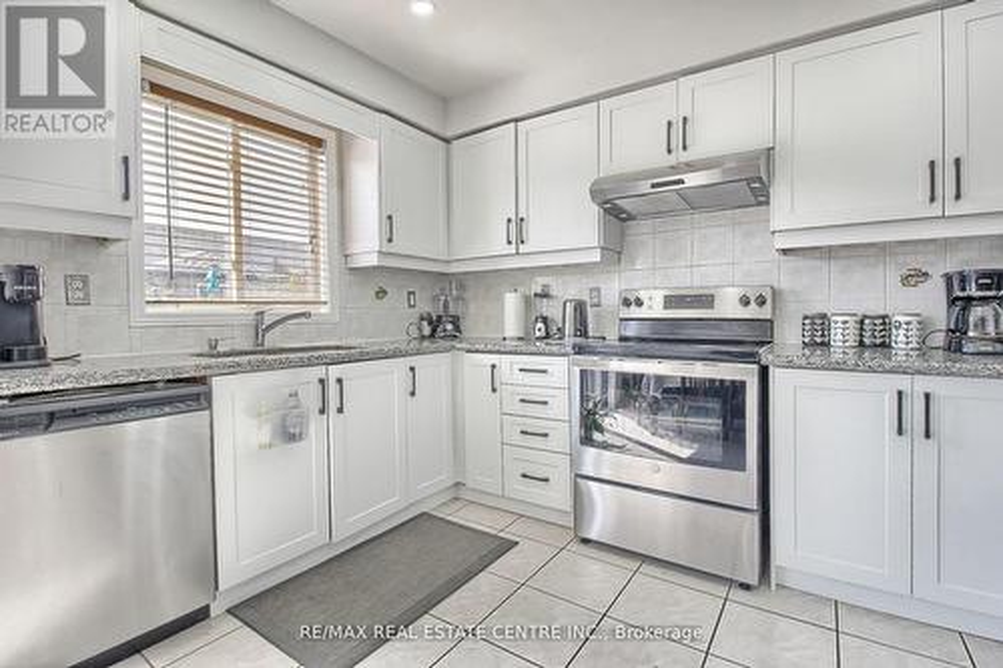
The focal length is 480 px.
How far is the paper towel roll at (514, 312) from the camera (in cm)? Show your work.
Opposite edges: (515, 291), (514, 339)
Actual size ~ 30.7 cm
Apparent size = sqrt((515 - 514)**2 + (339 - 291)**2) = 48 px
Distance from the camera = focal length * actual size / apparent size = 480 * 30.7 / 48 = 307.0 cm
